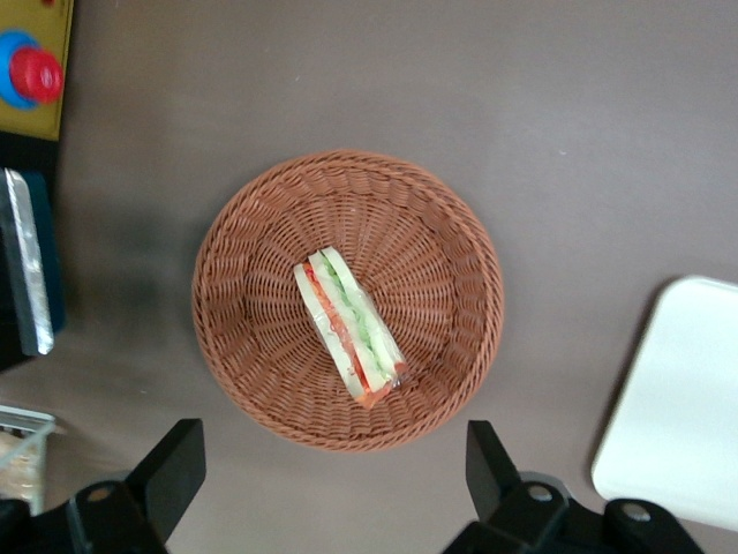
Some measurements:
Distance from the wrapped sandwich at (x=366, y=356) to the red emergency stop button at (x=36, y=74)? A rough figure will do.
I'd say 14 inches.
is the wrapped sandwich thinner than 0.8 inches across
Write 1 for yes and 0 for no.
0
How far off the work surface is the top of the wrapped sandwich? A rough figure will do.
It reaches 5 inches.
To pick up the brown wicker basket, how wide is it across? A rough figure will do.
That'd be about 11 inches.
